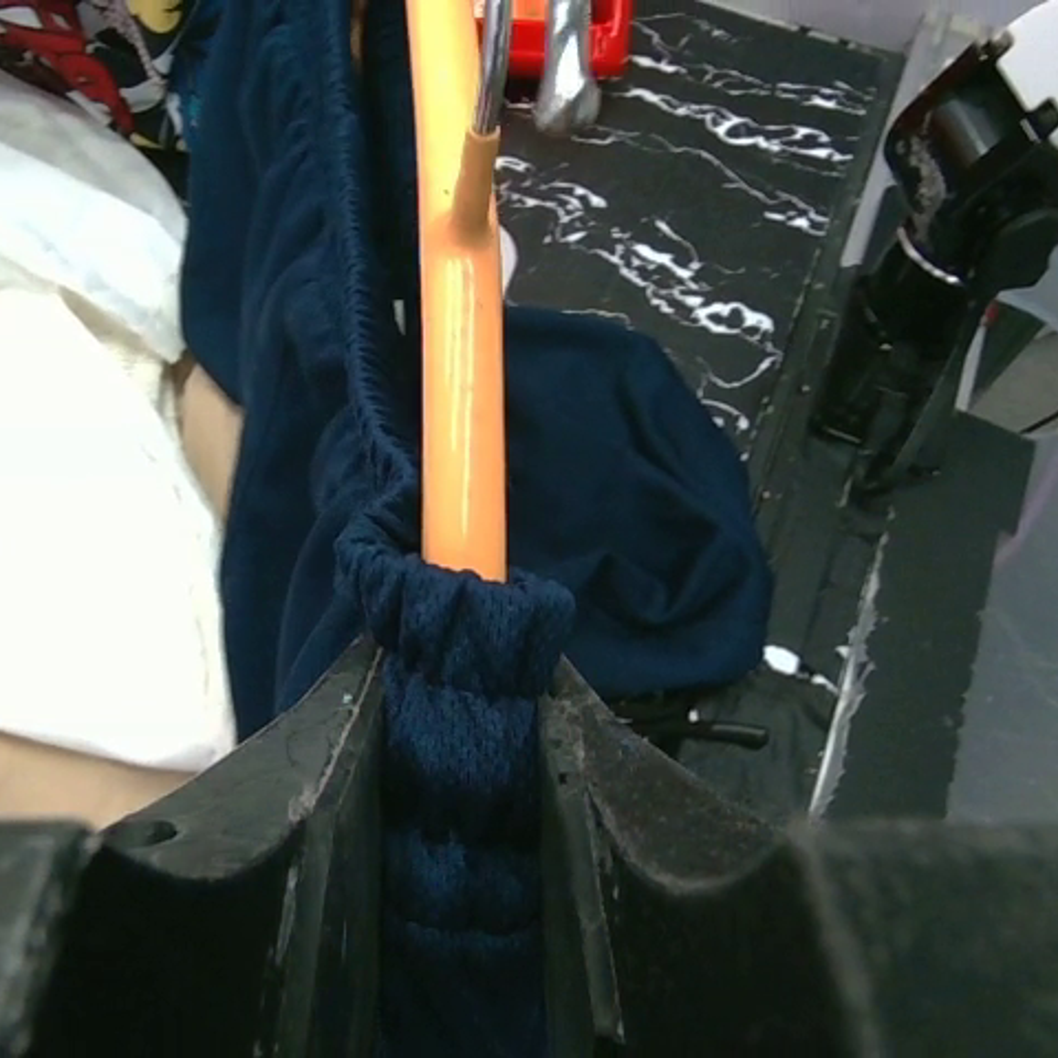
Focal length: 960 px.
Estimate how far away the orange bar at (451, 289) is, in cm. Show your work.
True size: about 1.1 cm
Edge pixels: (422, 290), (502, 288)
Size in the image = sqrt((502 - 422)^2 + (290 - 288)^2) = 80 px
Distance from the camera = focal length * true size / size in the image = 960 * 1.1 / 80 = 13.2 cm
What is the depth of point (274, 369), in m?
0.20
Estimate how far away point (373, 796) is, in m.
0.11
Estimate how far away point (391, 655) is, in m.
0.12
